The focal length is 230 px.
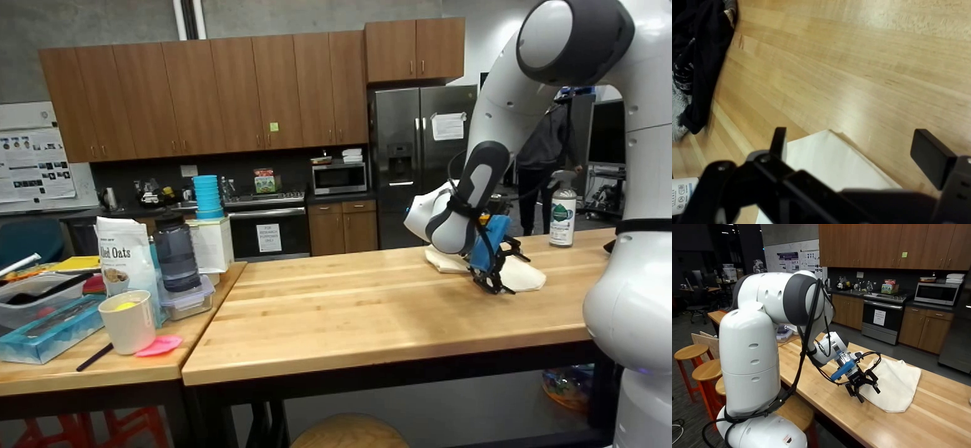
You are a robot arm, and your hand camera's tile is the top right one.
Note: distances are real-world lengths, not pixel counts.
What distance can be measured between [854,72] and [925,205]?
161 millimetres

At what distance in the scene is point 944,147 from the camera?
5.24 inches

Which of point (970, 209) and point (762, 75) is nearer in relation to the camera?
point (970, 209)

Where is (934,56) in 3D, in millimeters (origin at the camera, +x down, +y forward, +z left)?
(-43, 179, -86)

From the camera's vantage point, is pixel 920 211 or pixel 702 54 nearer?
pixel 920 211

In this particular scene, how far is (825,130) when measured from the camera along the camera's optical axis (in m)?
0.250

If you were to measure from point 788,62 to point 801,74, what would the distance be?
0.036 metres

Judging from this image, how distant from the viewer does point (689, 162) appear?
22.79 inches

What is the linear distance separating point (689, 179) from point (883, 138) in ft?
1.443

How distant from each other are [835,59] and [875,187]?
0.448 feet

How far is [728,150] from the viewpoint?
42.2 cm

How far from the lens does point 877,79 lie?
0.696ft

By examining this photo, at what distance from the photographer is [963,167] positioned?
0.370 ft

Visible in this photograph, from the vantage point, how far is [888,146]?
19.7cm

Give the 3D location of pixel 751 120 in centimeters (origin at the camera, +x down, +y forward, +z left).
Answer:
(1.4, 37.1, 11.6)

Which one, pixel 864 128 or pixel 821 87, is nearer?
pixel 864 128

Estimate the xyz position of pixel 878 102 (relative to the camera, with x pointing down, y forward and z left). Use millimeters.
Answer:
(-9, 208, -51)

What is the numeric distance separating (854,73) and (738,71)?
271 millimetres

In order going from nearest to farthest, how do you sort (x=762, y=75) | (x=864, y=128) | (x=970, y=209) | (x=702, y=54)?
(x=970, y=209), (x=864, y=128), (x=762, y=75), (x=702, y=54)

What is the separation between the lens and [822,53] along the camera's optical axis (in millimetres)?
266

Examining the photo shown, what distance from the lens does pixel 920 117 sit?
0.181 metres

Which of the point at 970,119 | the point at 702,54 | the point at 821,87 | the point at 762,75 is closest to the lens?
the point at 970,119

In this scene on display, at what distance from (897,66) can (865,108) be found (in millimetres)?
46
